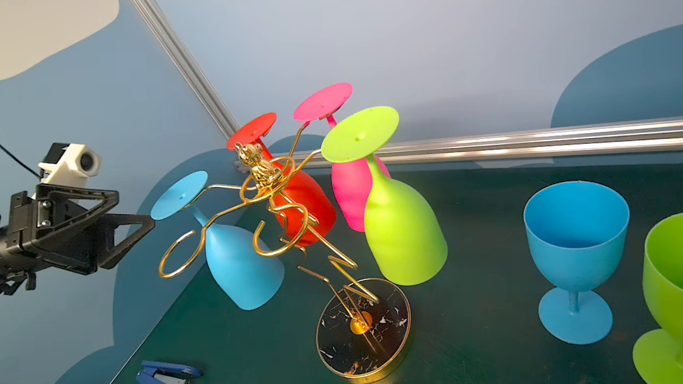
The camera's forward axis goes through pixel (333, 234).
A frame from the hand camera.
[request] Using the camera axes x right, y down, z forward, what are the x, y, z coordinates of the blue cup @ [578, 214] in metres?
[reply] [0.250, 0.000, 0.353]
